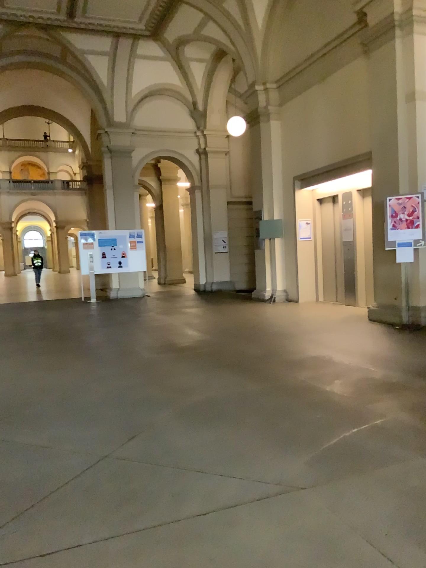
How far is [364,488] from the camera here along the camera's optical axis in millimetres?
2195

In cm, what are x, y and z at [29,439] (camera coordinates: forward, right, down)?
(298, -116, 102)

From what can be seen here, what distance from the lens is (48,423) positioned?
3.25m

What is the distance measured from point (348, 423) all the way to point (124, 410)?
1.59 meters

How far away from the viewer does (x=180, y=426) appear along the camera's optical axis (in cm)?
311

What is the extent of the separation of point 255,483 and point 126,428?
1128 mm

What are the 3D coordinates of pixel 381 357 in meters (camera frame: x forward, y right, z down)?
(4.64, 1.67, 0.78)

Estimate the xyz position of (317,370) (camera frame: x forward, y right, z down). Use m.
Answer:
(4.30, 0.96, 0.85)

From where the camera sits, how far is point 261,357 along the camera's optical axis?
4941 millimetres

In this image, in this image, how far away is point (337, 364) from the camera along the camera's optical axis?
4496 mm

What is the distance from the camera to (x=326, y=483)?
225 centimetres

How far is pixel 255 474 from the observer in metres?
2.38

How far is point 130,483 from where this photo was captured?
2340 mm

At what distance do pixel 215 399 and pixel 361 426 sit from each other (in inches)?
45.5

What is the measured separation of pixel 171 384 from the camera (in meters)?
4.14

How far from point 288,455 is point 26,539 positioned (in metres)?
1.36
